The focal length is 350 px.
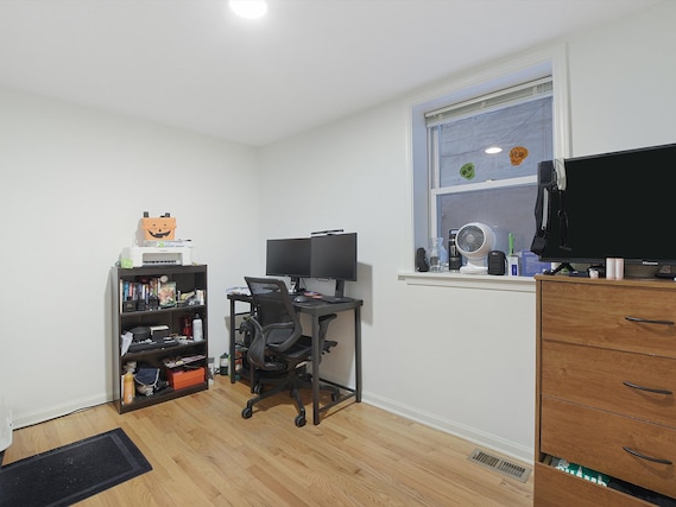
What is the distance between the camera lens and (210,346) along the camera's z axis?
364cm

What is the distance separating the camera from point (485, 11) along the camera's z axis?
5.70 ft

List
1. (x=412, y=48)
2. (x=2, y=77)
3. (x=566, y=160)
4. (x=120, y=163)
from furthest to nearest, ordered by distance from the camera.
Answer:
(x=120, y=163) → (x=2, y=77) → (x=412, y=48) → (x=566, y=160)

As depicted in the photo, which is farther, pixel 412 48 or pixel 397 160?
pixel 397 160

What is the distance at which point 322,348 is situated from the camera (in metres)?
2.74

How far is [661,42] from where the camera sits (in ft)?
5.44

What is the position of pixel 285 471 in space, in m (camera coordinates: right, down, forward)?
(-0.29, 1.24, 2.02)

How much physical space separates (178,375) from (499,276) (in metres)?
2.70

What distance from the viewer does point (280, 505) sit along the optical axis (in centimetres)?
177

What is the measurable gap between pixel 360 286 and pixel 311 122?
1562 millimetres

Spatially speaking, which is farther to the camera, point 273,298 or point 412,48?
point 273,298

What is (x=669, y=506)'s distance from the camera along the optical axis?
1.26m

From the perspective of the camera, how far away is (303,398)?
9.81 ft

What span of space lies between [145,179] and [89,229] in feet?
2.05

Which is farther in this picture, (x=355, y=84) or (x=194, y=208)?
(x=194, y=208)

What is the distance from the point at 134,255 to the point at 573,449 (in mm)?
3036

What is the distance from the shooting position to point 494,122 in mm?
2455

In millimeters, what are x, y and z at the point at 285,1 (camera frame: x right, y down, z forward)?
(-245, -1189, 1679)

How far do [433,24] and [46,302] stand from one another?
10.6ft

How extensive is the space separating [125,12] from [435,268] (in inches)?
92.8

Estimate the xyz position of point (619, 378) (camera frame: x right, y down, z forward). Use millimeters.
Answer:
(1104, 489, 1358)

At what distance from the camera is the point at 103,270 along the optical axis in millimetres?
2995

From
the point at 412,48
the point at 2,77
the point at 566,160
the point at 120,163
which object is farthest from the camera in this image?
the point at 120,163
